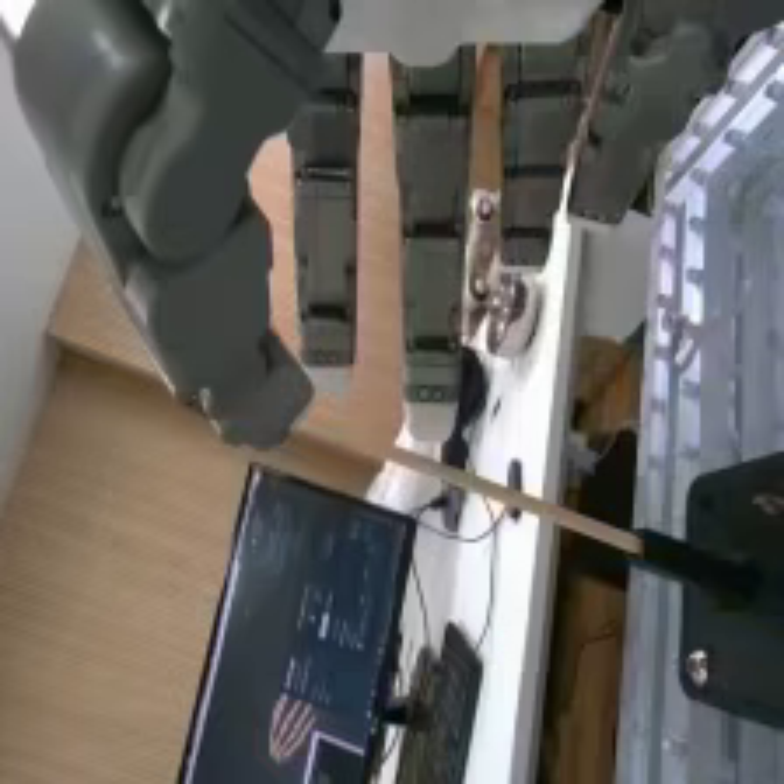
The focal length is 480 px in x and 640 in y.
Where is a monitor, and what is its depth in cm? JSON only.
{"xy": [299, 666], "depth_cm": 85.5}
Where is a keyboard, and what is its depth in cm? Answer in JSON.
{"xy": [435, 754], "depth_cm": 70.3}
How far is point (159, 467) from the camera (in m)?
2.561
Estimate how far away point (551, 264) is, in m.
0.704
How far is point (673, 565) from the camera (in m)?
0.182
